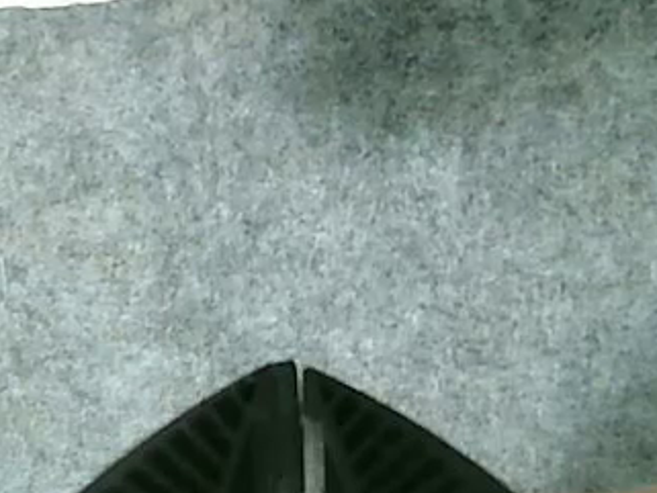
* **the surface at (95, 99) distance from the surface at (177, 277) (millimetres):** 36
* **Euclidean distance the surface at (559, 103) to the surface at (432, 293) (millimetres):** 42
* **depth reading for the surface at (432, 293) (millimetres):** 173
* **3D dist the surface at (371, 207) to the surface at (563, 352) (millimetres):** 48
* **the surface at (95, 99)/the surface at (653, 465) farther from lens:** surface at (653, 465)
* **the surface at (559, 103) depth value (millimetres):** 159
